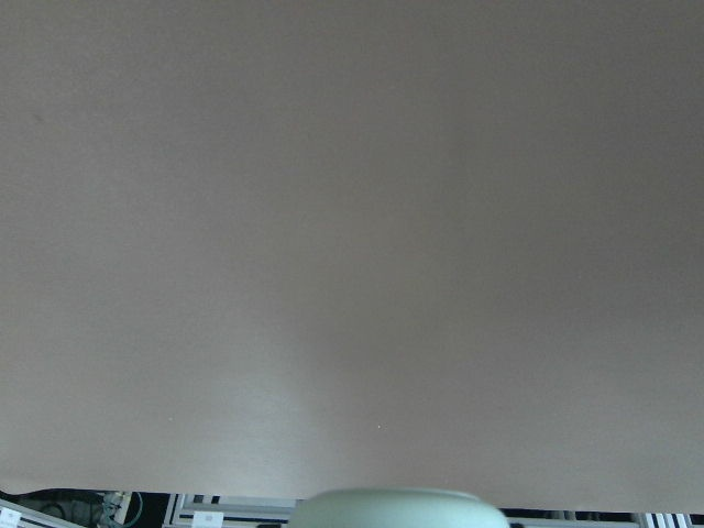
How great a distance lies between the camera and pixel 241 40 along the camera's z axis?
0.208m

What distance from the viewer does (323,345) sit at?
0.389 meters

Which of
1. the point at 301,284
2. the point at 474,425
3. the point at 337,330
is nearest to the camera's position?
the point at 301,284

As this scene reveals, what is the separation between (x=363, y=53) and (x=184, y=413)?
42.0 centimetres

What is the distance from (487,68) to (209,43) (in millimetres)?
114

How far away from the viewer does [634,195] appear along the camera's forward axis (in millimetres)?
260

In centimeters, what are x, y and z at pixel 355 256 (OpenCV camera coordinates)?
(0.2, -0.6, 30.5)

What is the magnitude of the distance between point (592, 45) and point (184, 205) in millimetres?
210

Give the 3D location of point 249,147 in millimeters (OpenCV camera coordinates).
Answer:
(-50, -58, 250)

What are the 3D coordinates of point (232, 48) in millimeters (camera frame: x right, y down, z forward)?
(-50, -90, 212)

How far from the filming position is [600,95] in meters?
0.217

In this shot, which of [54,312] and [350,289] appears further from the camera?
[54,312]

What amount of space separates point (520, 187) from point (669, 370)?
0.244m

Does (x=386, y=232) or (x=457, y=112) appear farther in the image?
(x=386, y=232)

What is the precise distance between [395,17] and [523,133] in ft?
0.262

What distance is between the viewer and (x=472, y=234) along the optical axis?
11.23 inches

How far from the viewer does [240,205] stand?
278 mm

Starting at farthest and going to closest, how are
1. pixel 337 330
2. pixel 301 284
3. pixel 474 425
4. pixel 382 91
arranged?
pixel 474 425, pixel 337 330, pixel 301 284, pixel 382 91

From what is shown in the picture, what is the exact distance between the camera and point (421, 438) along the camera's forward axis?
1.749ft

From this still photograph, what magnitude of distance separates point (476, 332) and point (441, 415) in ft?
0.505

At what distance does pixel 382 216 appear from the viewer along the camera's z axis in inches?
10.93

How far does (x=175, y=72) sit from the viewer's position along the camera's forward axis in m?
0.219

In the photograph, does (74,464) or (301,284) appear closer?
(301,284)
